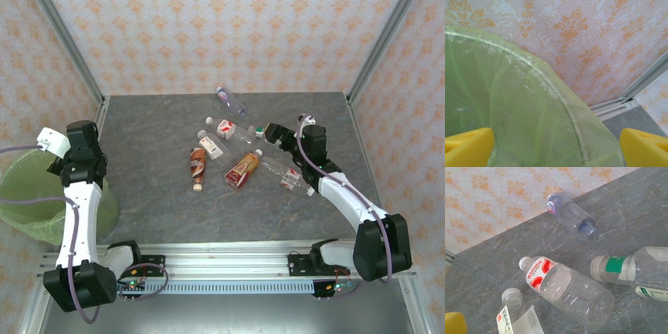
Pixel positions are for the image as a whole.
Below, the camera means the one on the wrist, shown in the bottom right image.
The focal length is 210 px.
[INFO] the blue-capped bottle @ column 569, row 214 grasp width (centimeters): 4.8
